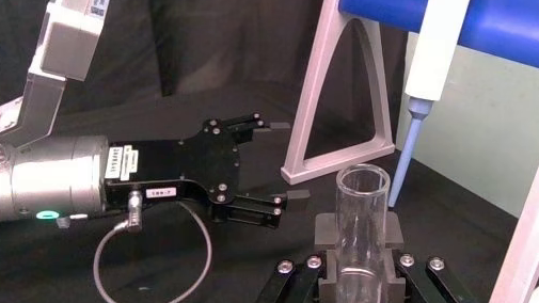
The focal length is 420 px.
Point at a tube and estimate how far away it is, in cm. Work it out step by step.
Location: (362, 184)
Endpoints: (337, 237), (384, 238)
Size in the image = √((384 - 337)² + (238 - 237)²) = 47 px
Real size ≈ 1.6 cm
Distance from the camera = focal length × real size / size in the image = 420 × 1.6 / 47 = 14.3 cm
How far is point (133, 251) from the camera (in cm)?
38.8
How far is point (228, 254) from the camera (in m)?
0.393
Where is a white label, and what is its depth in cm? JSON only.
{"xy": [168, 191], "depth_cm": 31.1}
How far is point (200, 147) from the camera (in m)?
0.339
